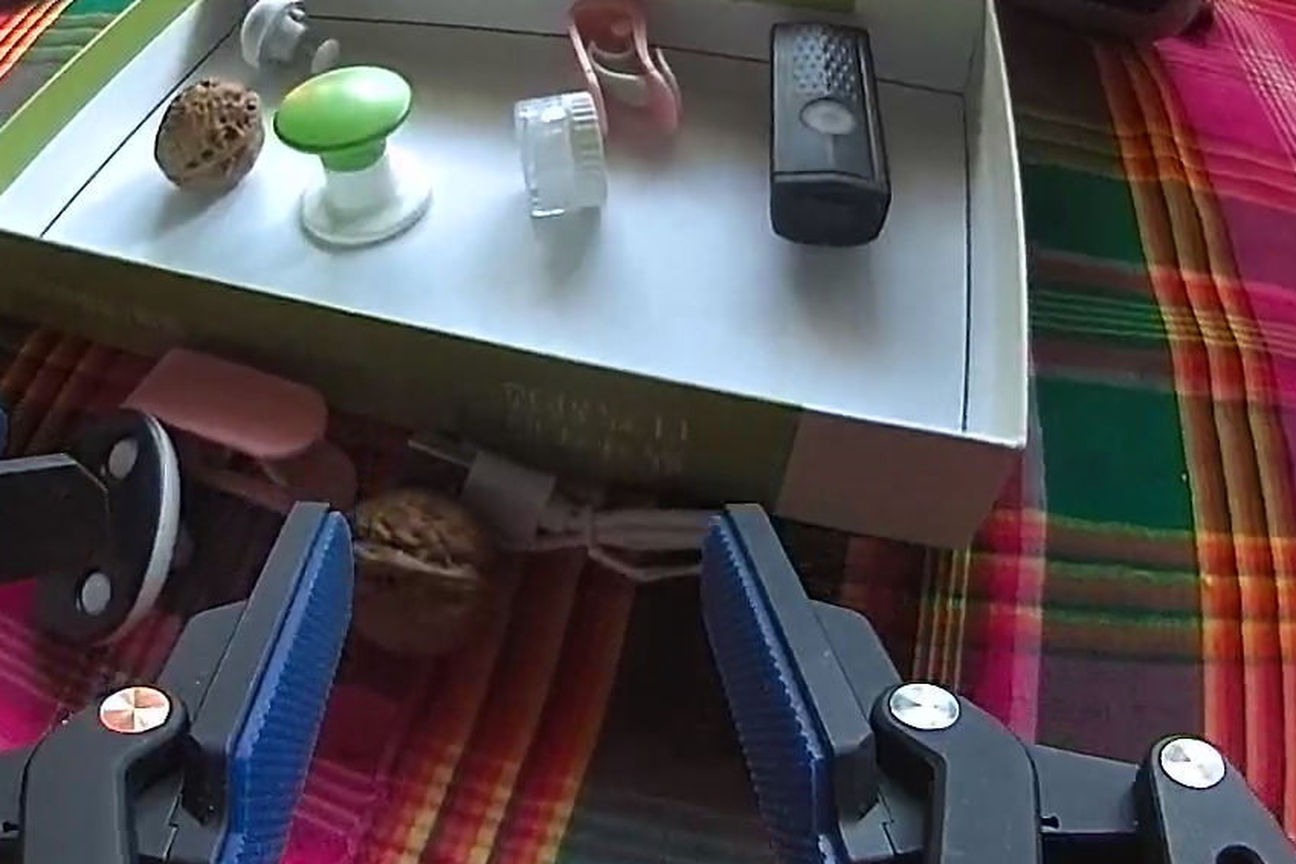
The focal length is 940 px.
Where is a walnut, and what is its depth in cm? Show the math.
Location: (206, 145)
Endpoints: (196, 190), (223, 82)
Size in pixels = sqrt((223 - 196)**2 + (190 - 82)**2) = 111 px
Physical size ~ 2.9 cm
Distance = focal length * physical size / size in pixels = 940 * 2.9 / 111 = 24.6 cm
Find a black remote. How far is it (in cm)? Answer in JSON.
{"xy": [826, 110], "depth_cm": 20.8}
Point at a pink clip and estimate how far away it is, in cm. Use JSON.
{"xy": [631, 83], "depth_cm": 23.8}
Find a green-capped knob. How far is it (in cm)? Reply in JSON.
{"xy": [342, 118], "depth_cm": 20.8}
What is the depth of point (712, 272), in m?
0.208
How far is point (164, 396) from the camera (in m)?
0.172
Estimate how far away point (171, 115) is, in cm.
22.8
